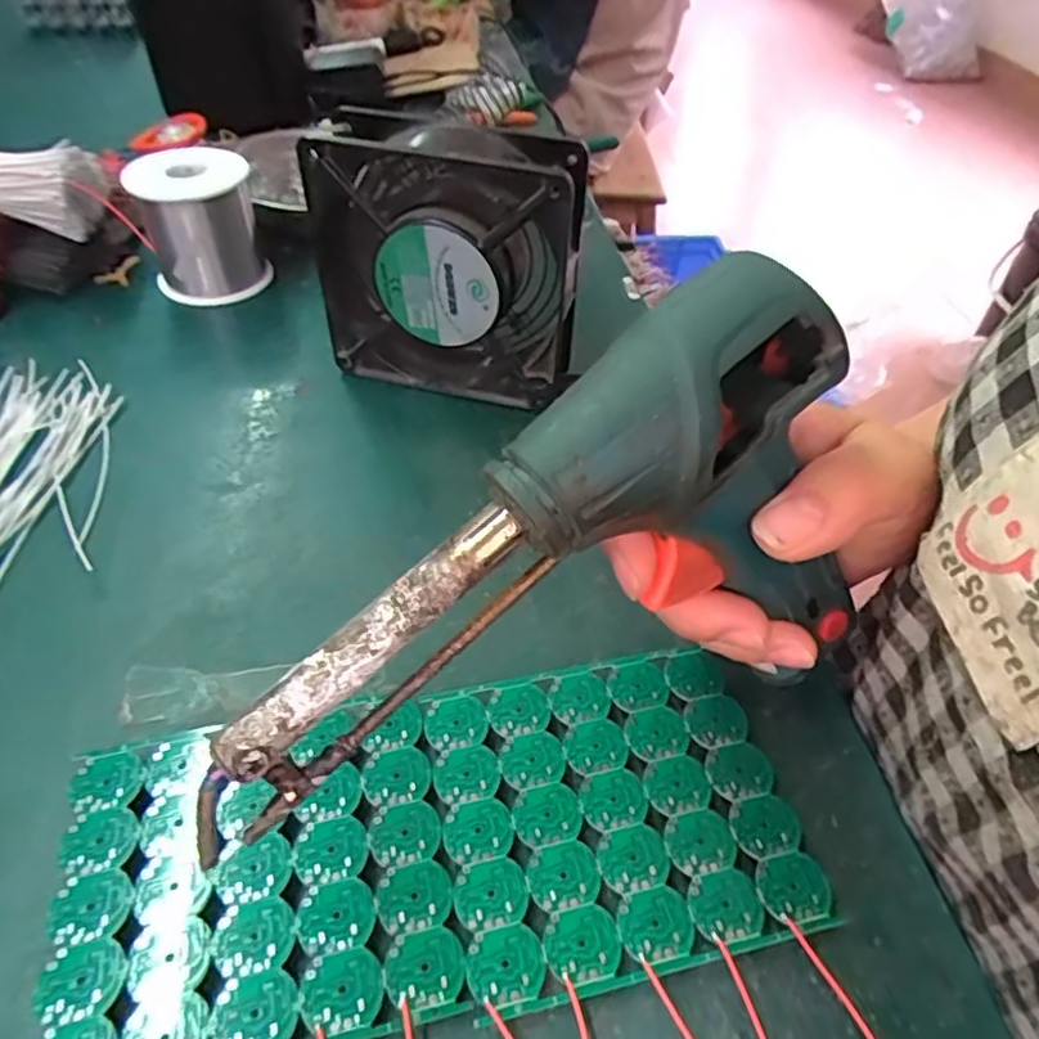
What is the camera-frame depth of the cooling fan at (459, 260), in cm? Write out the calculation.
Edges: (418, 113), (420, 389)
True span parallel to the image plane ≈ 13.4 cm
Apparent span = √((420 - 418)² + (389 - 113)²) = 276 px
Focal length ≈ 720 px
Distance from the camera = focal length · true span / apparent span = 720 · 13.4 / 276 = 35.0 cm
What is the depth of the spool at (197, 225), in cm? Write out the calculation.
Edges: (178, 148), (216, 307)
True span parallel to the image plane ≈ 9.6 cm
Apparent span = √((216 - 178)² + (307 - 148)²) = 163 px
Distance from the camera = focal length · true span / apparent span = 720 · 9.6 / 163 = 42.4 cm
